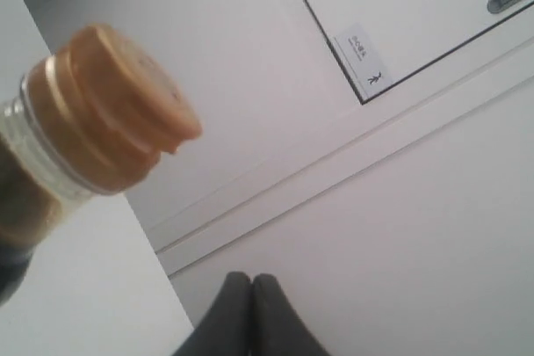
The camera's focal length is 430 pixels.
Operator: How far must the end effector move forward until its tips are level with the cap seen at <113, 98> (m)? Format: JSON
Robot: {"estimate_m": 0.01}
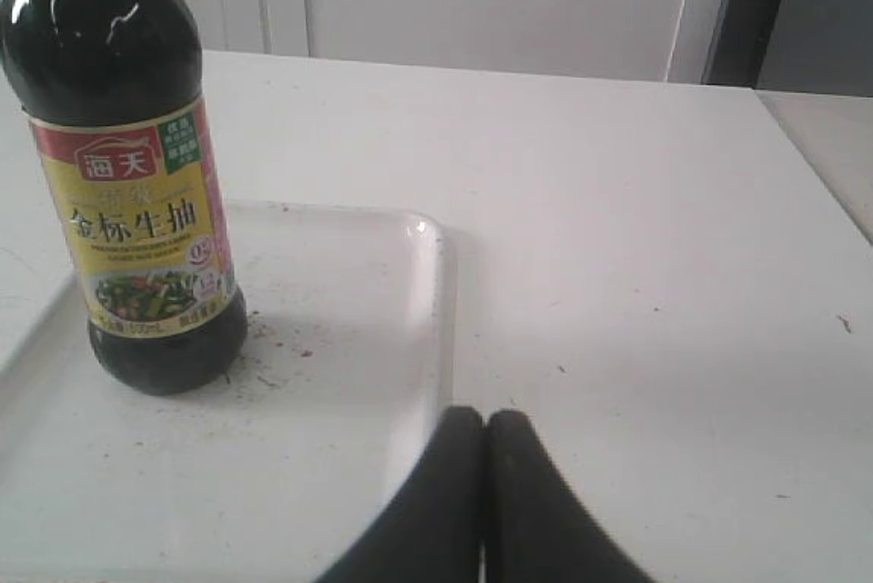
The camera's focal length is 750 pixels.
Operator: How far must the end effector move forward until its tips are level with the tray seen at <350, 375> (m)? Format: JSON
Robot: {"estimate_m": 0.22}
